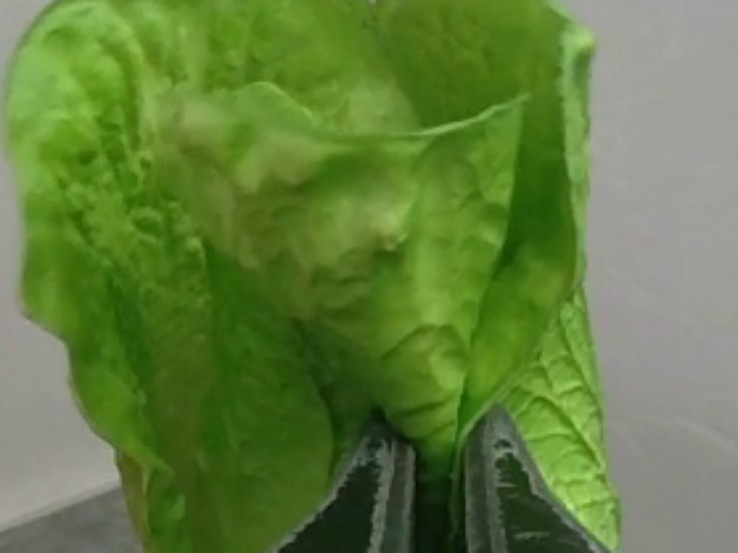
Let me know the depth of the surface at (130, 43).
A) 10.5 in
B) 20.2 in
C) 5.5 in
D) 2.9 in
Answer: C) 5.5 in
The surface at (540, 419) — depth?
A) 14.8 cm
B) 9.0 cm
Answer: A) 14.8 cm
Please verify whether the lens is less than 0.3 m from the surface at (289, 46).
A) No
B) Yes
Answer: B) Yes
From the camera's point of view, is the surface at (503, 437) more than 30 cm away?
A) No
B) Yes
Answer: A) No
